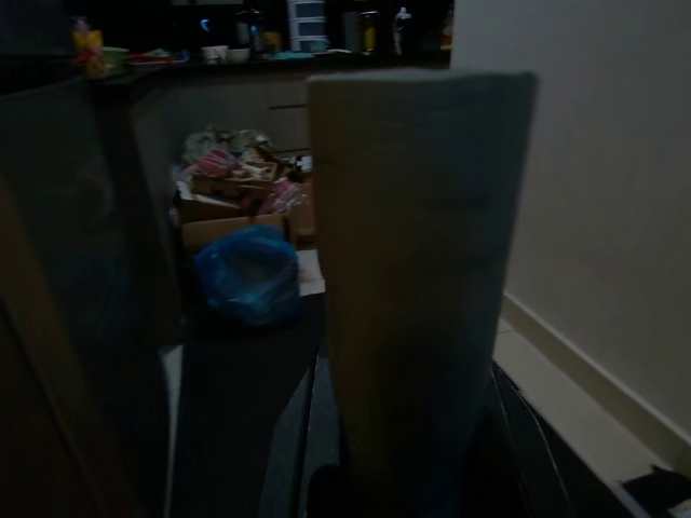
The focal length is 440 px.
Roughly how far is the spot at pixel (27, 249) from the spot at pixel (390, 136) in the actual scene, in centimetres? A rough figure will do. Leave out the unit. 53
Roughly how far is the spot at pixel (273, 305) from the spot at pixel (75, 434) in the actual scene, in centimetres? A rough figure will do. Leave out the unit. 69
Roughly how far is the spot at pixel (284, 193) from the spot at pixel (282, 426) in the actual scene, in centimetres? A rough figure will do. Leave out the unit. 140
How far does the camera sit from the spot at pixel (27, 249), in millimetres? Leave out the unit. 463
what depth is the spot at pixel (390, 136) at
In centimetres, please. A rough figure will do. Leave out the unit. 6
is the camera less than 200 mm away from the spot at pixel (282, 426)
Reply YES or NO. YES
